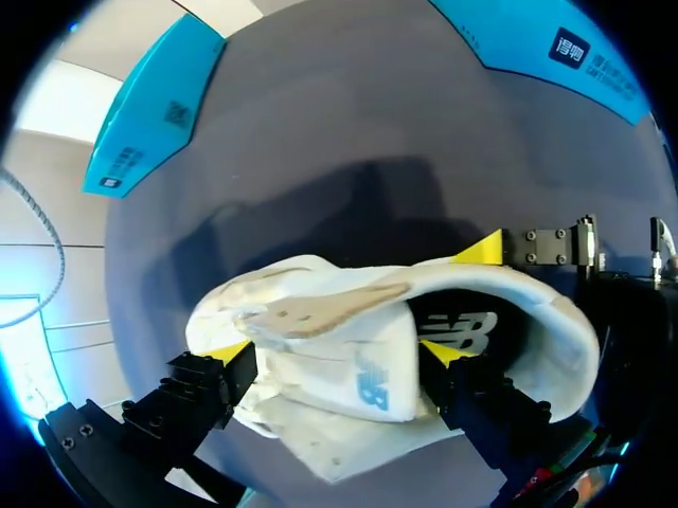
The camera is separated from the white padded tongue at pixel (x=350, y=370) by nine centimetres.
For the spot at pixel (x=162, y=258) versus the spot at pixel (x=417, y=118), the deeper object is the spot at pixel (x=162, y=258).
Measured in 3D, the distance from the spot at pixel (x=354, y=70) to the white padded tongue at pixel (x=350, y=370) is twenty-seven centimetres.
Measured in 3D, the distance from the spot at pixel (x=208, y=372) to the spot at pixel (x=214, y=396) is one centimetre.
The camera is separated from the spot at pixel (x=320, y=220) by nineteen centimetres.
